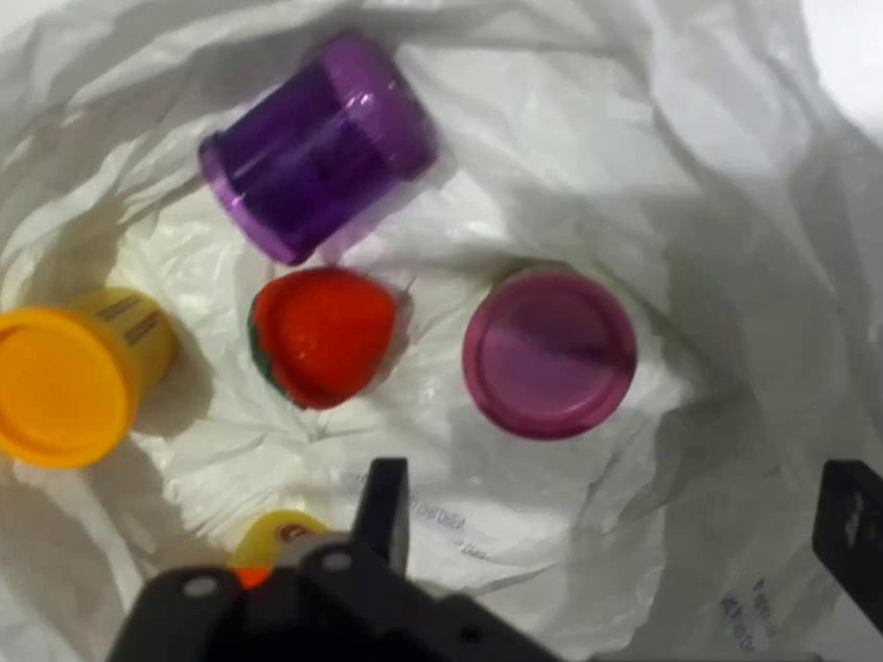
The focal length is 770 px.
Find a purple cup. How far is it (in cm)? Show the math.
Location: (321, 151)
Opposite edges: (237, 224), (407, 85)
Size in the image = √((407 − 237)² + (224 − 85)²) = 220 px
Actual size ≈ 6.3 cm
Distance from the camera = focal length × actual size / size in the image = 770 × 6.3 / 220 = 22.1 cm
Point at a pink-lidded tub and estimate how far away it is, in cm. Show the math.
Location: (551, 354)
Opposite edges: (462, 354), (636, 354)
Size in the image = 636 − 462 = 174 px
Actual size ≈ 5.1 cm
Distance from the camera = focal length × actual size / size in the image = 770 × 5.1 / 174 = 22.6 cm
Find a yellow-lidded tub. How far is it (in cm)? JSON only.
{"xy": [46, 386], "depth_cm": 23.3}
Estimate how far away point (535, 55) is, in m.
0.230
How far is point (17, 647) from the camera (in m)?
0.225
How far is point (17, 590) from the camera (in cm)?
22.0
